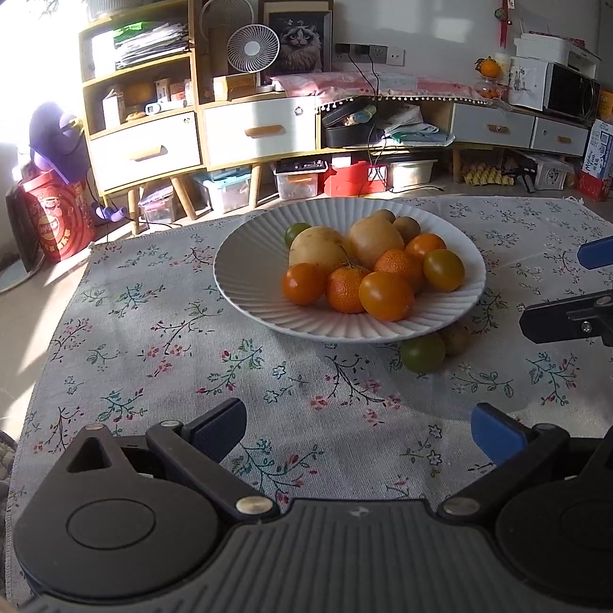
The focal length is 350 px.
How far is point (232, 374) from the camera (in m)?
0.17
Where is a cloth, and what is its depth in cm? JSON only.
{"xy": [148, 343], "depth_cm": 18.1}
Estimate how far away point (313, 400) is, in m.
0.16
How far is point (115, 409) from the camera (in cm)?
14.3
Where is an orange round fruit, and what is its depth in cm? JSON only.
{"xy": [342, 288], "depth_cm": 18.9}
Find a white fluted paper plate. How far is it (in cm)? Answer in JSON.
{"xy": [250, 267], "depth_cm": 20.9}
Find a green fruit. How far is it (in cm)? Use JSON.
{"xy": [423, 354], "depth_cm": 17.2}
